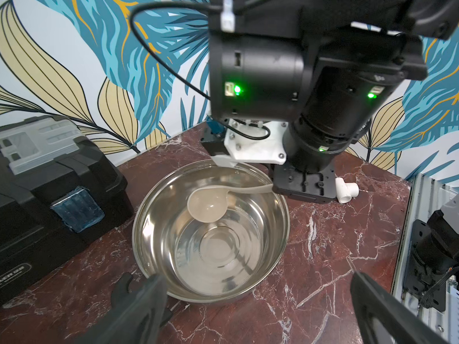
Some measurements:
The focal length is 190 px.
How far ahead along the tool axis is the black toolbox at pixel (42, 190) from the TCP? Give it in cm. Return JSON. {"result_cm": 17.9}
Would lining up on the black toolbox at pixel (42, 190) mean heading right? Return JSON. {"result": false}
